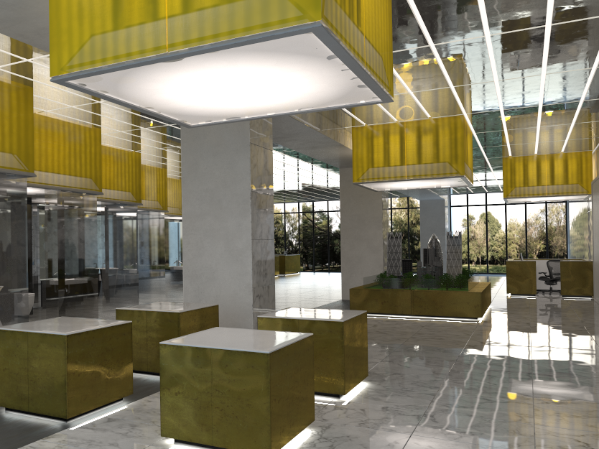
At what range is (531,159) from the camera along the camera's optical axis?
96.6 ft

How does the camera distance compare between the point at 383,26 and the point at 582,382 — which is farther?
the point at 582,382

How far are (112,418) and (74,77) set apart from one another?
429 centimetres

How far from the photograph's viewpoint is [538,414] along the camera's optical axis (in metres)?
9.03

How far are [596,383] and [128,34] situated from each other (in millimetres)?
9211

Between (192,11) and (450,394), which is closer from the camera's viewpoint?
(192,11)

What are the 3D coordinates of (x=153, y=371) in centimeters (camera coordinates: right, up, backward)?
(-240, -248, -1007)

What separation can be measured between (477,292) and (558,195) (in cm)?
1129

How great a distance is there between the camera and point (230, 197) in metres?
13.1

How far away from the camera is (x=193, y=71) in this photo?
22.1 feet

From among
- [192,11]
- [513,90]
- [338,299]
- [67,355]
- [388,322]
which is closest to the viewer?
[192,11]

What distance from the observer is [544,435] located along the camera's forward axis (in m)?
8.07

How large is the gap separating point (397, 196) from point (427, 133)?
31.2m

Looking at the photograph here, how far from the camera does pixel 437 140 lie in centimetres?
1974

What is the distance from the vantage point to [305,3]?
567 centimetres

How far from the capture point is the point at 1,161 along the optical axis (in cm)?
1194

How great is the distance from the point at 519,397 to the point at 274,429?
192 inches

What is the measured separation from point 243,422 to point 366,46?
4333mm

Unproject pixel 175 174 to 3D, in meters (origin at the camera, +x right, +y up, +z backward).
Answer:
(-6.08, 2.56, -30.55)

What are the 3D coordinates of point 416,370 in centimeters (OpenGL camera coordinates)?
(197, -258, -1176)

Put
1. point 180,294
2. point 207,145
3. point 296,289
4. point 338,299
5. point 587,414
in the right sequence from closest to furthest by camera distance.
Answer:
point 587,414, point 207,145, point 338,299, point 180,294, point 296,289

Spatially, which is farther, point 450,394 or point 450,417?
point 450,394

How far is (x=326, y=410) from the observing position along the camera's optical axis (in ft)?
28.2
